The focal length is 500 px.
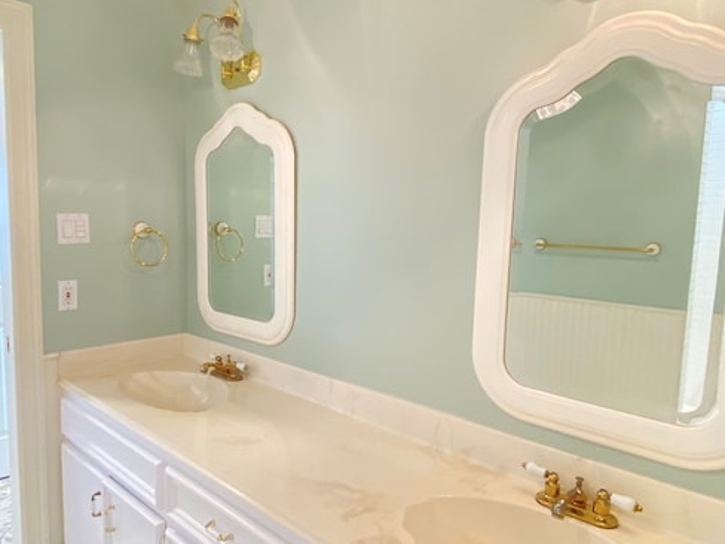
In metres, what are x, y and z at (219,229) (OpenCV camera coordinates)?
(-0.61, -0.18, 2.09)

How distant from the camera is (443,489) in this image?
3.96 feet

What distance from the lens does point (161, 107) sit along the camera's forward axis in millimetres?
2097

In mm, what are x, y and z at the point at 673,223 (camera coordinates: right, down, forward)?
(651, -101, 1113)

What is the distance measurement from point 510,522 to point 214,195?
1.62m

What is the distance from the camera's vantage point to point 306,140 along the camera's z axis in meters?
1.72

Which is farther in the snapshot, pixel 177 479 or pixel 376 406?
pixel 376 406

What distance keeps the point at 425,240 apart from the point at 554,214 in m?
0.35

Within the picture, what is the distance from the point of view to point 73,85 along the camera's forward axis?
182cm

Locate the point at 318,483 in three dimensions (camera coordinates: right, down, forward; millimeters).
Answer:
(-107, 506, 1184)

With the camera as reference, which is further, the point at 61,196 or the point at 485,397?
the point at 61,196

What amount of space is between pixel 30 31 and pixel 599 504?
7.35 ft

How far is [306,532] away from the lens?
1.00m

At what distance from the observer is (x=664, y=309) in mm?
1135

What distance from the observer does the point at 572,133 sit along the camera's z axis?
4.01ft

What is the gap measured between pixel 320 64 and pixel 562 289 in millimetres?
1034

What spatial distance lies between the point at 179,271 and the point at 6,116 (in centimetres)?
88

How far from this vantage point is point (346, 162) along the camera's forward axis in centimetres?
161

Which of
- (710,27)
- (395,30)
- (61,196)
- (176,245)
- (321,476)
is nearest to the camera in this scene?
(710,27)

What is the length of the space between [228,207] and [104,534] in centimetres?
128

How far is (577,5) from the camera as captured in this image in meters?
1.18

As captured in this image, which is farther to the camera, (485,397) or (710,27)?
(485,397)

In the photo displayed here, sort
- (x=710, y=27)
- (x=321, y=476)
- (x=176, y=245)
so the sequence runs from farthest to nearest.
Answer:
(x=176, y=245)
(x=321, y=476)
(x=710, y=27)
